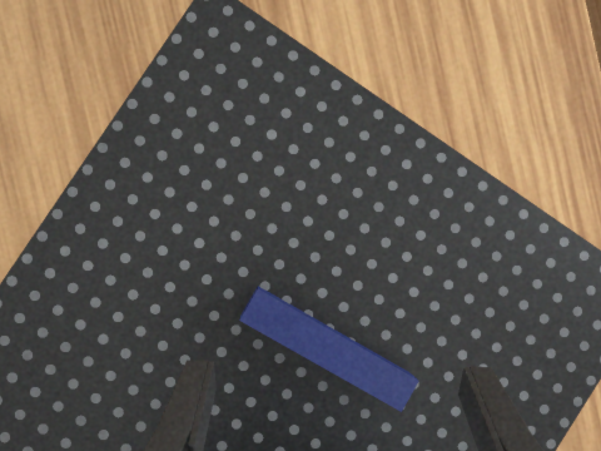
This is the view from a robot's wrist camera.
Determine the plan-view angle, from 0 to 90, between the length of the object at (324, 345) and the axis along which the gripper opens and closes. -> 29°
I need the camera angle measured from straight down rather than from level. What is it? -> 5°
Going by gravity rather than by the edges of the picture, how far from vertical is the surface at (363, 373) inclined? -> 90°
